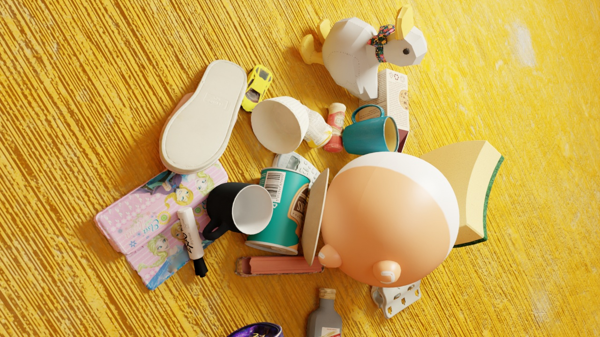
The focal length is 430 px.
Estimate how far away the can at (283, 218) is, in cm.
81.6
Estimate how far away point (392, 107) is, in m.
0.98
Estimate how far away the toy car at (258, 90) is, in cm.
87.3
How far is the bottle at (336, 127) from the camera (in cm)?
96.4
